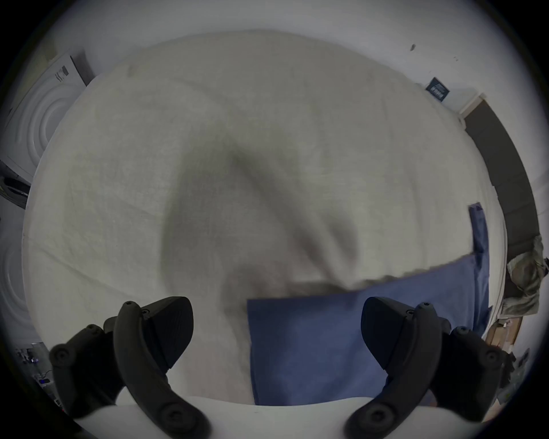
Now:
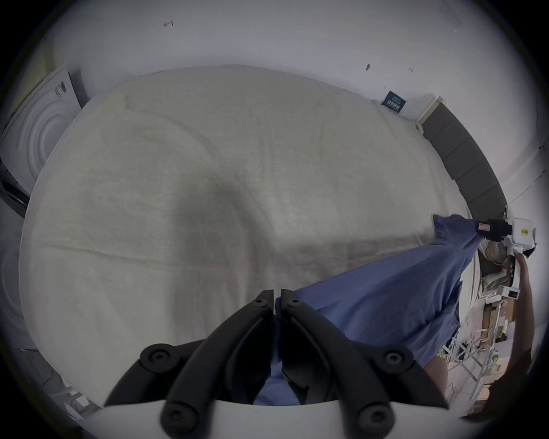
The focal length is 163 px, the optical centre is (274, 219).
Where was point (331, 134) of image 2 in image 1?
[395, 114]
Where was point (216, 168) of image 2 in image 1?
[246, 143]
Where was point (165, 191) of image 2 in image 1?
[160, 183]
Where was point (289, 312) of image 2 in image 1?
on the gripper
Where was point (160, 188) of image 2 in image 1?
[151, 178]
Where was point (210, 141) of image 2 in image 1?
[235, 103]
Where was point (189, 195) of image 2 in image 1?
[197, 190]
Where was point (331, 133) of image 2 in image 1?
[395, 113]
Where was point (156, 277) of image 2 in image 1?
hidden
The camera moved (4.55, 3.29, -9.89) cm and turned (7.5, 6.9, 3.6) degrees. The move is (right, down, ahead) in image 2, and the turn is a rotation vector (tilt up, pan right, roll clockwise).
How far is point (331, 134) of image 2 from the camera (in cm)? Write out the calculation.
Same point in image 1: (395, 114)
Lens distortion: too large to triangulate
Depth: about 35.5 cm
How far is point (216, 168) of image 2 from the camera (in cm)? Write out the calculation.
Same point in image 1: (246, 143)
Lens distortion: too large to triangulate
Depth: about 24.4 cm
